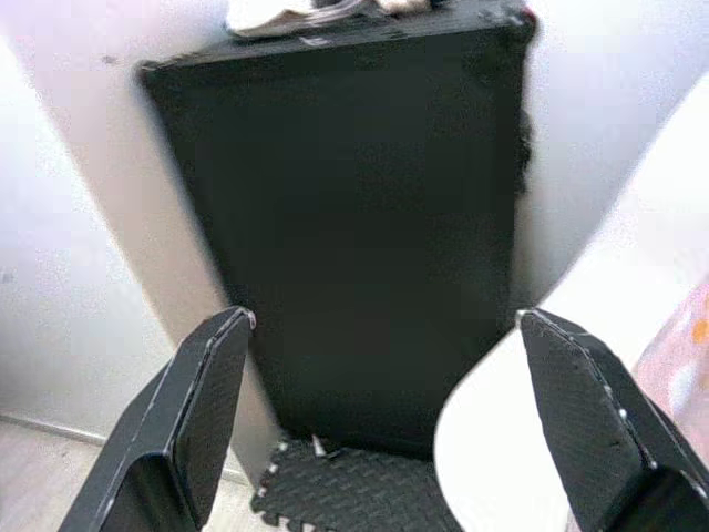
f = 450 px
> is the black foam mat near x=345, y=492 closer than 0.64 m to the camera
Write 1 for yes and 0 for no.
0
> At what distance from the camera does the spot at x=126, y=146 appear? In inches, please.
21.6
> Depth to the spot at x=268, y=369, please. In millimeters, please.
843
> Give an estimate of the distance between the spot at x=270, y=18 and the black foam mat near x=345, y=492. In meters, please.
0.836
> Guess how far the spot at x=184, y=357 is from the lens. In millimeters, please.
82
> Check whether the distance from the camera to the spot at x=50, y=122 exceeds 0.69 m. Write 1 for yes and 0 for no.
0
